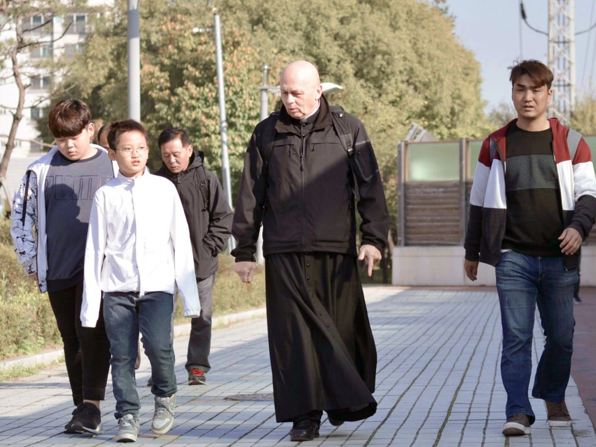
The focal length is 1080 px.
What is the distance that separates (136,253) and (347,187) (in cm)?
126

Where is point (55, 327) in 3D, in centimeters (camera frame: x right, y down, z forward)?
(-254, 109, 1133)

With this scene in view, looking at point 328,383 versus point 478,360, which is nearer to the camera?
point 328,383

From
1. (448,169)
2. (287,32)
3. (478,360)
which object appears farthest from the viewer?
(287,32)

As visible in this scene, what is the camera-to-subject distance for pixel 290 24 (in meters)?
40.1

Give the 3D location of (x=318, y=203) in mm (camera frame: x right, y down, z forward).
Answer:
(113, -111, 6078)

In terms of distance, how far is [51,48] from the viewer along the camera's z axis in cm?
2687

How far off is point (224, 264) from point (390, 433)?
1384 centimetres

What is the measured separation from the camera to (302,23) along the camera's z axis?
40157 mm

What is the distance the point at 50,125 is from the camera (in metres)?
6.54

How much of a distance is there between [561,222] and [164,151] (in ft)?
12.0

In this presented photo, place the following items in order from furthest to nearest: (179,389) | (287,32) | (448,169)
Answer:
(287,32), (448,169), (179,389)

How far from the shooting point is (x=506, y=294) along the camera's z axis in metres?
6.16

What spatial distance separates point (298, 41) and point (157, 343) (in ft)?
113

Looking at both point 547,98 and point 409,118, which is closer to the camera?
point 547,98

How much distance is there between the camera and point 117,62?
131ft

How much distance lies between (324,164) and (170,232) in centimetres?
99

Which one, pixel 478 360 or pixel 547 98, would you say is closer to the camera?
pixel 547 98

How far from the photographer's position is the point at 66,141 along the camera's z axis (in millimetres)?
6644

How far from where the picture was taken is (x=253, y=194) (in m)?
6.21

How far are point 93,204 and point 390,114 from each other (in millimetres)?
35146

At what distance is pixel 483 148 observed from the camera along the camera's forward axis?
6.31 meters

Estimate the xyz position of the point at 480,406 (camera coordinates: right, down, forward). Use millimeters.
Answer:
(1224, 1225, 7254)
